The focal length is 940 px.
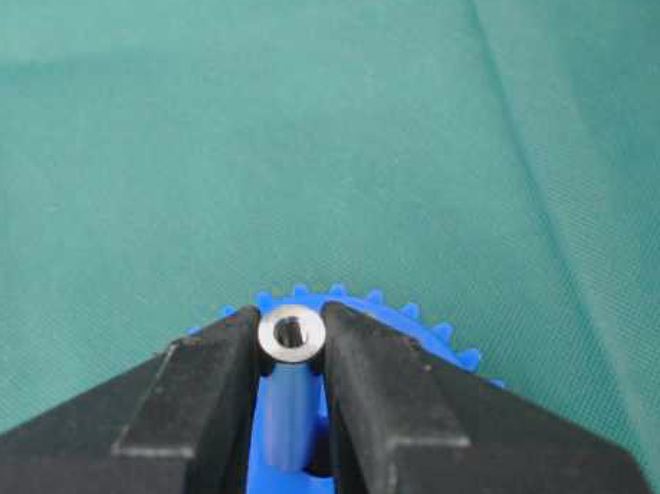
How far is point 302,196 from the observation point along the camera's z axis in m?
0.26

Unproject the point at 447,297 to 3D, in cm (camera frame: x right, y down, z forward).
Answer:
(3.1, 1.3, 24.7)

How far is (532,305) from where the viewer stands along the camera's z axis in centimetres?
24.7

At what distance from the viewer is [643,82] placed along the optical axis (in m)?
0.28

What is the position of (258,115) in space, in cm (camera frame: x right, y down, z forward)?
(-2.1, -3.8, 27.3)

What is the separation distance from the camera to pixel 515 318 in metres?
0.24

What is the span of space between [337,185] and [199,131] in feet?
0.14

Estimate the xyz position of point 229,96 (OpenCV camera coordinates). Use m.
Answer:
(-0.030, -0.044, 0.277)

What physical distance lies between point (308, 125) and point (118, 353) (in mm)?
85

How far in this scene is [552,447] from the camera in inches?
3.51

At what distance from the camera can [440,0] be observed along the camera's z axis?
292 millimetres

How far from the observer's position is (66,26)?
0.955 ft

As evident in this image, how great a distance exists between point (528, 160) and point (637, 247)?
38 mm

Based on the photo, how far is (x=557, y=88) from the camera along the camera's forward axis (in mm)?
276

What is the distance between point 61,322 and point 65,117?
0.216 ft

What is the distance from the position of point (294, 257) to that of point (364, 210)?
24mm

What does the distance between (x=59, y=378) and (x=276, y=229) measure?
70 millimetres

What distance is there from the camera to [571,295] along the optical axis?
248mm
